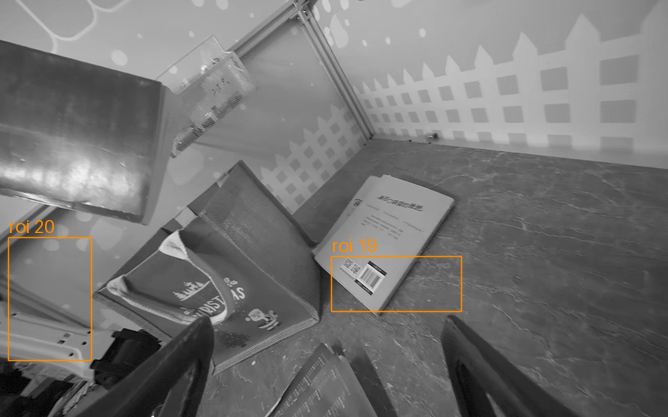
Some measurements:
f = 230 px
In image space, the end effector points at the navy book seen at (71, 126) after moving up.
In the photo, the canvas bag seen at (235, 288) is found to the left of the gripper.
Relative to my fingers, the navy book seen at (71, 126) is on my left.
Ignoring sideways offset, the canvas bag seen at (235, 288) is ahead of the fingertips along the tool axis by 20 cm.
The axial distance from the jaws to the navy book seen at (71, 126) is 16 cm.
